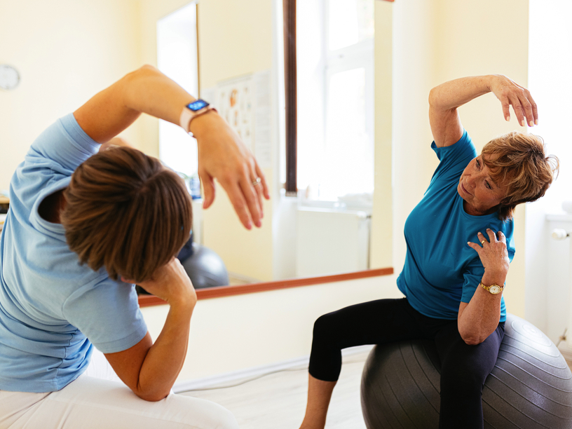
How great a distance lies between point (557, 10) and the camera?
268 cm

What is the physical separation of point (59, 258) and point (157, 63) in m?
1.66

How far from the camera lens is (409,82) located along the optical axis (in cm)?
293

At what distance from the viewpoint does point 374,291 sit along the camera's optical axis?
2.92m

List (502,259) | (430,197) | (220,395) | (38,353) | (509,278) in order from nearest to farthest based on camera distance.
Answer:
1. (38,353)
2. (502,259)
3. (430,197)
4. (220,395)
5. (509,278)

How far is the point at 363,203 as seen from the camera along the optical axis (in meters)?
3.09

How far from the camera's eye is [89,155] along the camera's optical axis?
3.46ft

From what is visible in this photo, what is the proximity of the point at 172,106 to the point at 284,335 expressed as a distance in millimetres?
1981

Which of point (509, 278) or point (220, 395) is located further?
point (509, 278)

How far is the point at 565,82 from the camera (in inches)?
109

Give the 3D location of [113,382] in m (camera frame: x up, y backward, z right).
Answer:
(-0.39, -1.09, -0.39)

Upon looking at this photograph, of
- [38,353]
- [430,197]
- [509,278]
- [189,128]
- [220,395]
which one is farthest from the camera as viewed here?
[509,278]

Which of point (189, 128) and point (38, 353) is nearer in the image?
point (189, 128)

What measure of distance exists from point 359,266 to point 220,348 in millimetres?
1026

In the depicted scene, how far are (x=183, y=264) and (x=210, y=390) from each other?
2.09 ft

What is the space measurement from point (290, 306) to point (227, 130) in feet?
6.49

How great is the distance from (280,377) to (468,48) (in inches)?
87.2

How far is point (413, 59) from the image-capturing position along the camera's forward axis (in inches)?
116

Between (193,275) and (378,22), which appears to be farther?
(378,22)

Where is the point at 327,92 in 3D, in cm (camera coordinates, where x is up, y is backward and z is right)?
(78, -305, 27)

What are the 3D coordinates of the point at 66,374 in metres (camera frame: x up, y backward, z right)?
(-0.35, -1.03, -0.48)

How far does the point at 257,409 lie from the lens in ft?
7.11

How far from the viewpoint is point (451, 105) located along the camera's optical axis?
1.58 m
